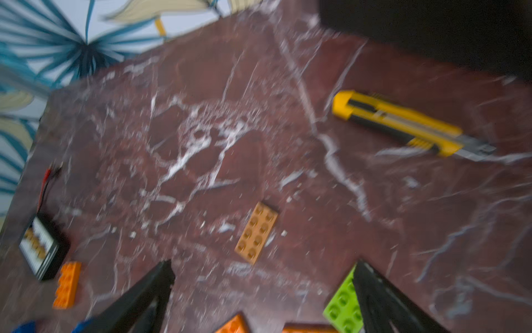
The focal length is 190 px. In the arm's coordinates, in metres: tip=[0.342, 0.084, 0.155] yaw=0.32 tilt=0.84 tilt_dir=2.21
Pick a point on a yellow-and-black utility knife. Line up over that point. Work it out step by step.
Yellow-and-black utility knife: pixel (403, 124)
Spot straight below the gripper: (302, 248)
Gap right in the image ≈ 0.121 m
Gap up in the image ≈ 0.124 m
Image right, in the arm's axes = (cos(yaw), sin(yaw)) = (cos(0.32), sin(0.32)) = (0.949, 0.315)
Image up, in the arm's axes = (-sin(yaw), cos(yaw)) = (-0.315, 0.949)
Move = gap right · image right + gap up · image up = 0.121 · (0.949, 0.315) + 0.124 · (-0.315, 0.949) = (0.076, 0.156) m
New position = tip + move = (0.342, 0.084) + (0.076, 0.156) = (0.418, 0.240) m
Length of the move = √(0.076² + 0.156²) = 0.174 m
Lined up before the move (within 0.02 m)? 0.174 ≥ 0.02, so no
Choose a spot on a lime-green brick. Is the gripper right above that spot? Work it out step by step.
Lime-green brick: pixel (342, 305)
Spot straight below the gripper: (302, 248)
Gap right in the image ≈ 0.040 m
Gap up in the image ≈ -0.048 m
Image right, in the arm's axes = (cos(yaw), sin(yaw)) = (cos(0.32), sin(0.32)) = (0.949, 0.315)
Image up, in the arm's axes = (-sin(yaw), cos(yaw)) = (-0.315, 0.949)
Move = gap right · image right + gap up · image up = 0.040 · (0.949, 0.315) + (-0.048) · (-0.315, 0.949) = (0.053, -0.033) m
New position = tip + move = (0.342, 0.084) + (0.053, -0.033) = (0.395, 0.051) m
Length of the move = √(0.053² + (-0.033)²) = 0.062 m
Lined up (within 0.02 m)? 0.062 ≥ 0.02, so no
